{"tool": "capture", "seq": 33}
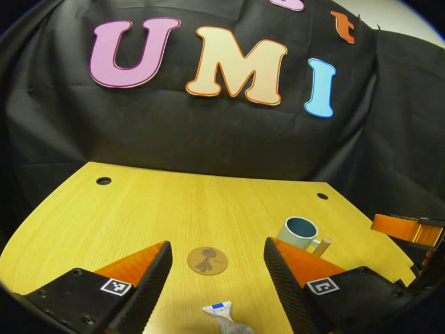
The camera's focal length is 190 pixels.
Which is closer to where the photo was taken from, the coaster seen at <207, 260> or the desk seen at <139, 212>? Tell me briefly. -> The coaster, by the look of it.
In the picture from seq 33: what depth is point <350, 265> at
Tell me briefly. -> Approximately 31.4 cm.
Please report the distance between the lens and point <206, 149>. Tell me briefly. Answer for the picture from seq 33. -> Estimated at 65.3 cm.
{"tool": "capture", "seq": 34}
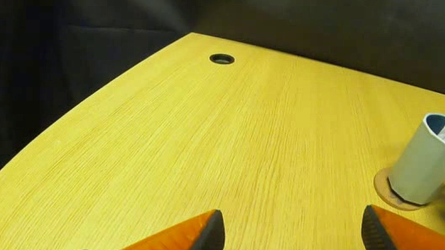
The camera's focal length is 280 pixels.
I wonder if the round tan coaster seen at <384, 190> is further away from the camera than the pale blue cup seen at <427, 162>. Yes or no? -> yes
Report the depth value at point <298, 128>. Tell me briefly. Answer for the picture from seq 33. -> About 67.2 cm from the camera.
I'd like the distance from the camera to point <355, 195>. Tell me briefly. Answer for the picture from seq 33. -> That's 79.1 cm.
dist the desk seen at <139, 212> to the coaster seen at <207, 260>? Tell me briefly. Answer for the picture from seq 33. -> approx 21.6 cm
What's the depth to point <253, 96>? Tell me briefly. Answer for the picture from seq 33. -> Maybe 59.2 cm.
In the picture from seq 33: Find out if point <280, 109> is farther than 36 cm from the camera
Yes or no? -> yes
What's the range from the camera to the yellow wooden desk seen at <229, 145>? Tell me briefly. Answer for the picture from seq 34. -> 33.7 cm.
